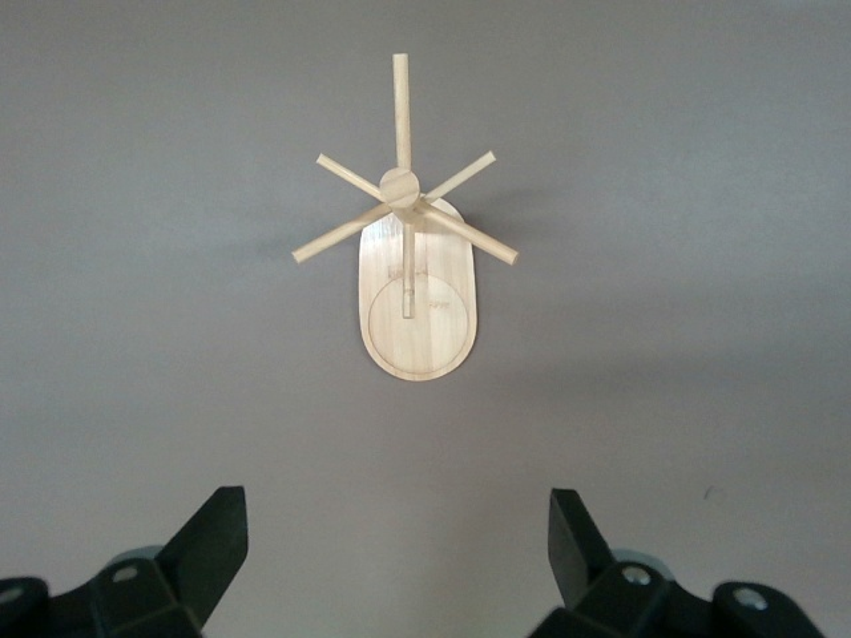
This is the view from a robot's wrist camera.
The approach depth from the fingertips to the rack located at (411, 299) is about 11.6 inches.
